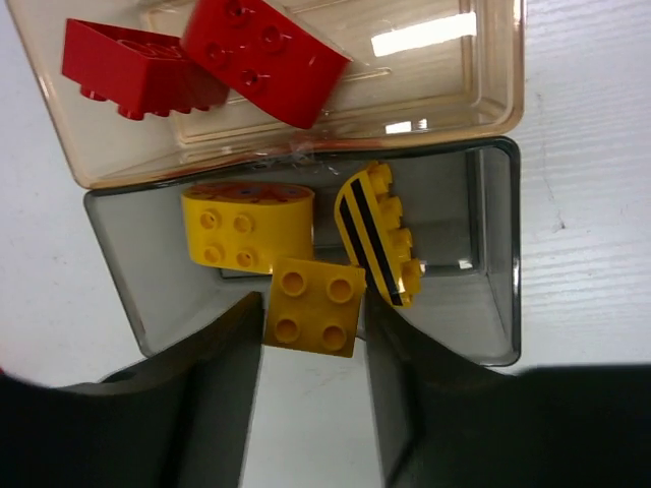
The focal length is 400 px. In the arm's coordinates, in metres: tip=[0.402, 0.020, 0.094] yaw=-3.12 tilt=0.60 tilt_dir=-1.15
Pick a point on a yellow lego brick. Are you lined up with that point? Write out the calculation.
Yellow lego brick: pixel (315, 299)
Going straight down, the gripper lands at: (313, 298)
Gap right in the picture ≈ 0.004 m
Gap up in the picture ≈ 0.005 m
Picture right, in the arm's axes = (cos(yaw), sin(yaw)) = (cos(-3.12), sin(-3.12)) = (-1.000, -0.022)
Picture up, in the arm's axes = (-sin(yaw), cos(yaw)) = (0.022, -1.000)
Move = gap right × picture right + gap up × picture up = 0.004 × (-1.000, -0.022) + 0.005 × (0.022, -1.000) = (-0.004, -0.005) m
New position = tip + move = (0.402, 0.020) + (-0.004, -0.005) = (0.398, 0.015) m
Distance to move = √((-0.004)² + (-0.005)²) = 0.006 m
Lined up (within 0.02 m)? 0.006 < 0.02, so yes
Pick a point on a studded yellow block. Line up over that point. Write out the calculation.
Studded yellow block: pixel (367, 212)
Going straight down, the gripper lands at: (313, 298)
Gap right in the picture ≈ 0.015 m
Gap up in the picture ≈ 0.026 m
Picture right, in the arm's axes = (cos(yaw), sin(yaw)) = (cos(-3.12), sin(-3.12)) = (-1.000, -0.022)
Picture up, in the arm's axes = (-sin(yaw), cos(yaw)) = (0.022, -1.000)
Move = gap right × picture right + gap up × picture up = 0.015 × (-1.000, -0.022) + 0.026 × (0.022, -1.000) = (-0.014, -0.026) m
New position = tip + move = (0.402, 0.020) + (-0.014, -0.026) = (0.388, -0.006) m
Distance to move = √((-0.014)² + (-0.026)²) = 0.030 m
Lined up to begin with (within 0.02 m)? 0.030 ≥ 0.02, so no
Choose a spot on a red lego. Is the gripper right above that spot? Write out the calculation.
Red lego: pixel (140, 70)
Going straight down, the gripper lands at: (313, 298)
Gap right in the picture ≈ -0.056 m
Gap up in the picture ≈ 0.079 m
Picture right, in the arm's axes = (cos(yaw), sin(yaw)) = (cos(-3.12), sin(-3.12)) = (-1.000, -0.022)
Picture up, in the arm's axes = (-sin(yaw), cos(yaw)) = (0.022, -1.000)
Move = gap right × picture right + gap up × picture up = -0.056 × (-1.000, -0.022) + 0.079 × (0.022, -1.000) = (0.058, -0.078) m
New position = tip + move = (0.402, 0.020) + (0.058, -0.078) = (0.460, -0.058) m
Distance to move = √(0.058² + (-0.078)²) = 0.097 m
Lined up (within 0.02 m)? 0.097 ≥ 0.02, so no
